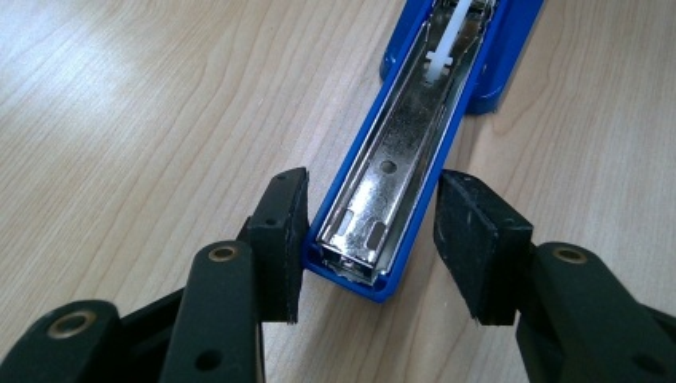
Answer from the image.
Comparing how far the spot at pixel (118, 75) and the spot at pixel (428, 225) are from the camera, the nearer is the spot at pixel (428, 225).
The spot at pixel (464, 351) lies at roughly 11 centimetres from the camera.
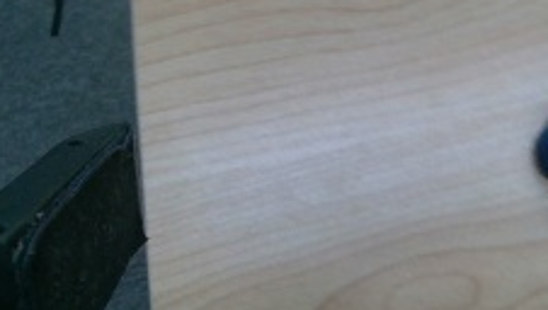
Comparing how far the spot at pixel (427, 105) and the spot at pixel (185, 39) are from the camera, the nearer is the spot at pixel (427, 105).
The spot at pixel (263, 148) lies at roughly 16 centimetres from the camera.
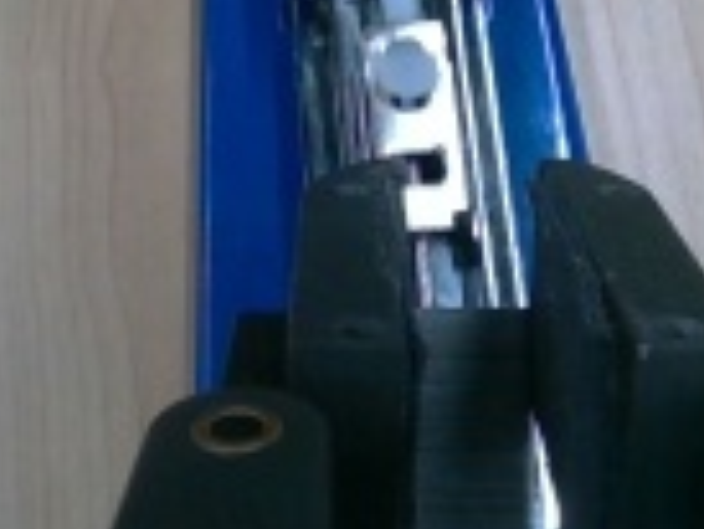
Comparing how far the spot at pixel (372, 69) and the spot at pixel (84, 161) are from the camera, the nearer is the spot at pixel (372, 69).
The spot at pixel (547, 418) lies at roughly 9 centimetres from the camera.
